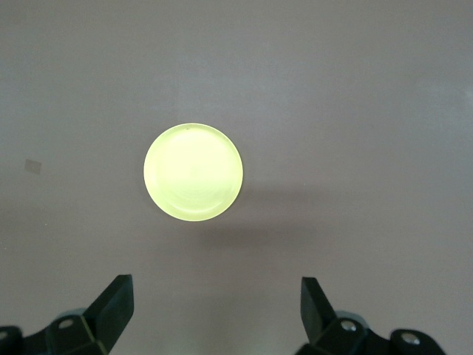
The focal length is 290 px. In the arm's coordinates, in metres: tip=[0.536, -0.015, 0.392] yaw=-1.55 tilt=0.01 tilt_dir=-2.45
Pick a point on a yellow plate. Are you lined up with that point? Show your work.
Yellow plate: pixel (193, 170)
Where the gripper would land: (230, 184)
Offset right in the picture ≈ -0.070 m
Offset up in the picture ≈ 0.029 m
Picture right, in the arm's axes = (cos(yaw), sin(yaw)) = (cos(-1.55), sin(-1.55)) = (0.021, -1.000)
Picture up, in the arm's axes = (-sin(yaw), cos(yaw)) = (1.000, 0.021)
Move = offset right · picture right + offset up · picture up = -0.070 · (0.021, -1.000) + 0.029 · (1.000, 0.021) = (0.028, 0.071) m
Goal = tip + move = (0.536, -0.015) + (0.028, 0.071) = (0.564, 0.056) m
Length of the move = √(0.028² + 0.071²) = 0.076 m
Lined up (within 0.02 m)? 0.076 ≥ 0.02, so no
